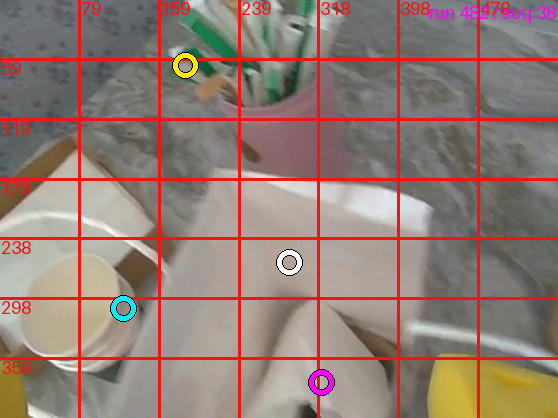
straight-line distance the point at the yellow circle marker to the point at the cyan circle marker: 0.20 m.
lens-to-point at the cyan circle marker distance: 0.42 m.
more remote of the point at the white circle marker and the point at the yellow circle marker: The point at the yellow circle marker.
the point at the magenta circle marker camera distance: 0.34 m.
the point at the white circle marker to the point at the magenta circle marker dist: 0.08 m.
